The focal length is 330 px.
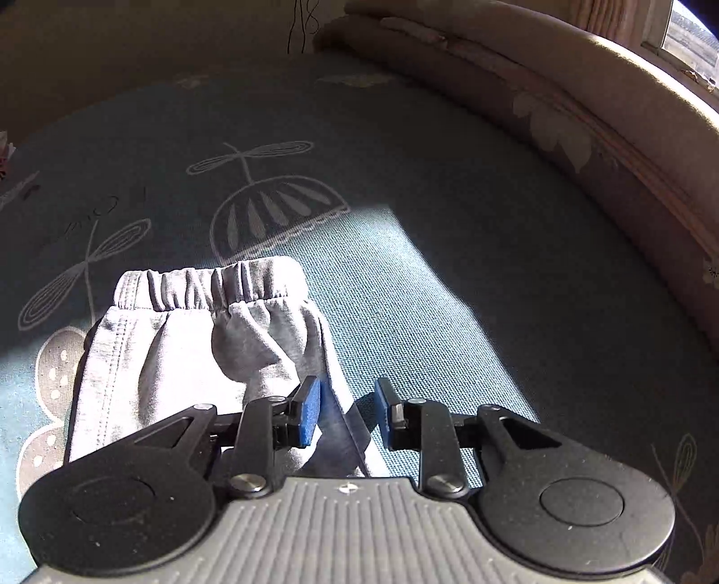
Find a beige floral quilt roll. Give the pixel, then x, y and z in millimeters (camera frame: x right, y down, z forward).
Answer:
(561, 112), at (247, -222, 281)

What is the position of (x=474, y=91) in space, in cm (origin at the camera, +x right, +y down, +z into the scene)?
(17.3, -29.3, 36.9)

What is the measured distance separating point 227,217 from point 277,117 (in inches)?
6.98

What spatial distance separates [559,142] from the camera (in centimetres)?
29.8

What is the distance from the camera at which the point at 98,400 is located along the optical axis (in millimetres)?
116

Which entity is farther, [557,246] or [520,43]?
[520,43]

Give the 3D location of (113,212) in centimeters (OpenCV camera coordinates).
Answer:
(-20.4, -7.9, 22.7)

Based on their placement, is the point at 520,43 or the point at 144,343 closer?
the point at 144,343

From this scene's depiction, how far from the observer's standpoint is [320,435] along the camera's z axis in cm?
12.1

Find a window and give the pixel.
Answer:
(687,35)

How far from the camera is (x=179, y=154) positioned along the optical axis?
27.7 centimetres

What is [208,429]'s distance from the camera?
77 millimetres

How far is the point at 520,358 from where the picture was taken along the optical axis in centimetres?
17.2

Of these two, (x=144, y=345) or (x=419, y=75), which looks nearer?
(x=144, y=345)

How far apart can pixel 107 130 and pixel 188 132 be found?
0.589 ft

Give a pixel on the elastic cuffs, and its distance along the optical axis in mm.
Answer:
[210, 287], 150 mm

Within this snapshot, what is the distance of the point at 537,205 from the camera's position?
262 millimetres

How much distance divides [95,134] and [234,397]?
1.570ft

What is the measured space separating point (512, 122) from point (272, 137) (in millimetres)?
296

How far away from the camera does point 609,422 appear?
5.83 inches
